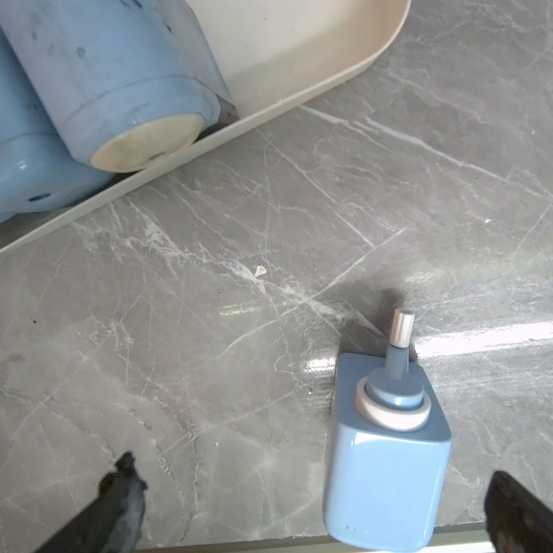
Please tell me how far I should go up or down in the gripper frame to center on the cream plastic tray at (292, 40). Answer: 11.6 centimetres up
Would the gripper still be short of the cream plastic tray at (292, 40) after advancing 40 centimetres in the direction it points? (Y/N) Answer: N
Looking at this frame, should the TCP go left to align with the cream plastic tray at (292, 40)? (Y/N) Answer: Y
